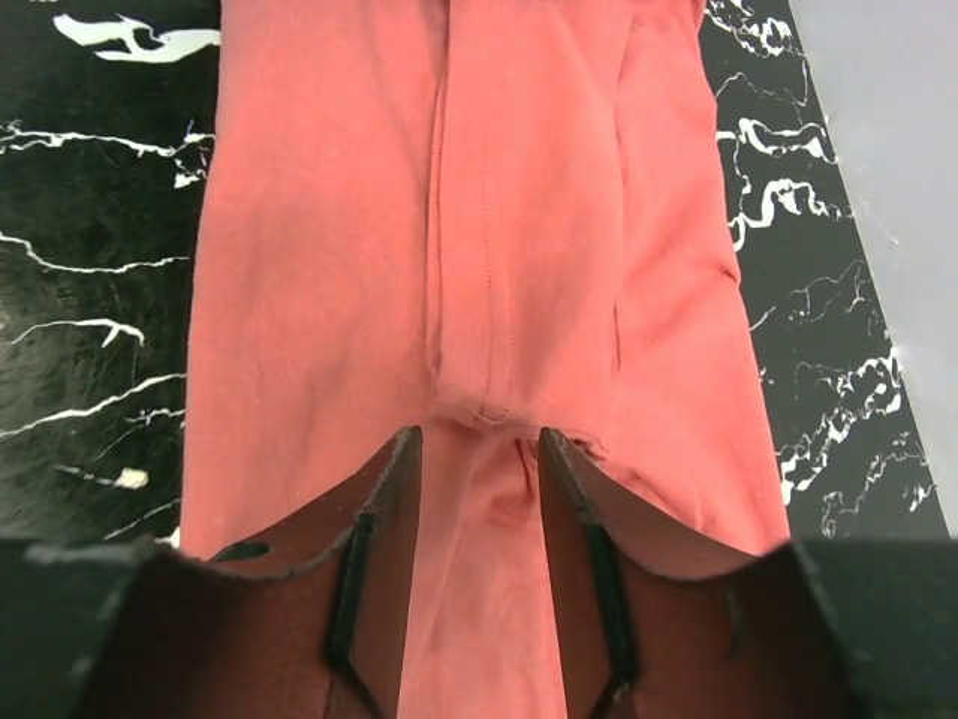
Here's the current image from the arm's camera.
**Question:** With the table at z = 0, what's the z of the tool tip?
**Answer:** ~0.049 m.

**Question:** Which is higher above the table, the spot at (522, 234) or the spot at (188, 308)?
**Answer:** The spot at (522, 234).

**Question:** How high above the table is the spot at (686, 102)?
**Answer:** ~0.020 m.

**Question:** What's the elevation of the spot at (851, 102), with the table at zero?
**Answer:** ~0.017 m.

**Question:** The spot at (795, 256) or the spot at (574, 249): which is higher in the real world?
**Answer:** The spot at (574, 249).

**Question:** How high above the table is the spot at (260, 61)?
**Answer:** ~0.020 m.

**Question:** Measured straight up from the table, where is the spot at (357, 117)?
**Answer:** ~0.019 m.

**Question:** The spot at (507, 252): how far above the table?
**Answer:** ~0.024 m.

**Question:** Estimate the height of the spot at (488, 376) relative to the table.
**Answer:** ~0.030 m.

